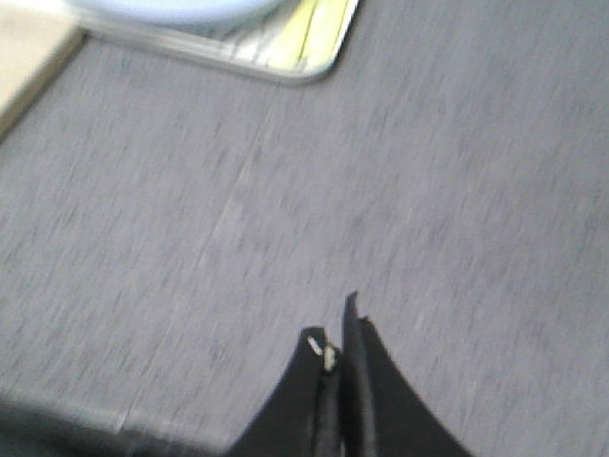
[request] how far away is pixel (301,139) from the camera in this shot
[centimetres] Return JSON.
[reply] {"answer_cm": 42.3}
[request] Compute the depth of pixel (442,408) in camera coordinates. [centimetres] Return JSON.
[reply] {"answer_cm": 31.0}
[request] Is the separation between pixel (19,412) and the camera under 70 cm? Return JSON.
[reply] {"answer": true}
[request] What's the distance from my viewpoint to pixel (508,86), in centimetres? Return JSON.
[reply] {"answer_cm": 47.7}
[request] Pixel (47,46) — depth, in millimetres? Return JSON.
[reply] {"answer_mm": 447}
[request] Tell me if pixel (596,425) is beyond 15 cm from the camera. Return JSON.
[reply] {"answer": true}
